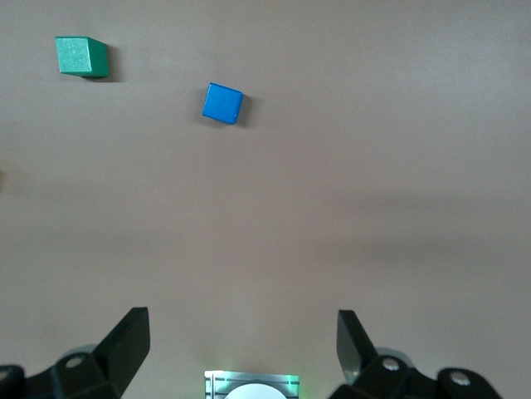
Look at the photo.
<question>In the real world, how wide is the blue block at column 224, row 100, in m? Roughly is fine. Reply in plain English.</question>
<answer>Width-wise, the blue block at column 224, row 100 comes in at 0.05m.</answer>
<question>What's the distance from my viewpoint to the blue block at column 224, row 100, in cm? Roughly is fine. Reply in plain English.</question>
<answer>The z-distance from the camera to the blue block at column 224, row 100 is 48cm.</answer>
